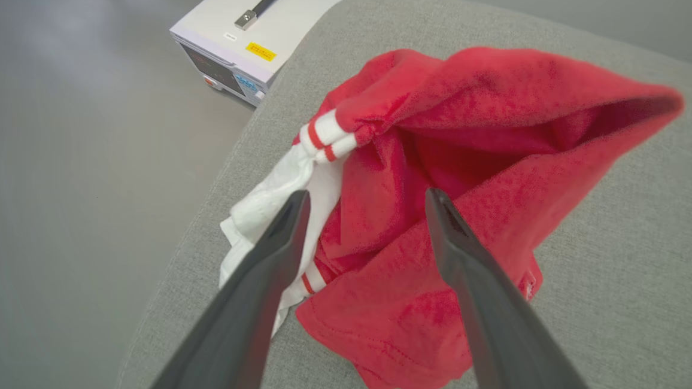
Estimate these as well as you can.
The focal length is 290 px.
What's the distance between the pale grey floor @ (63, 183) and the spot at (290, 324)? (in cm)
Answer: 81.1
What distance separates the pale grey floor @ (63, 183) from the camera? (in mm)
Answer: 690
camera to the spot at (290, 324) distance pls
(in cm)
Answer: 19.8
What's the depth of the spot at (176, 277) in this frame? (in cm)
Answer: 22.6
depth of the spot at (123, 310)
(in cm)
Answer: 58.4
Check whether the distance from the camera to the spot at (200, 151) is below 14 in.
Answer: no
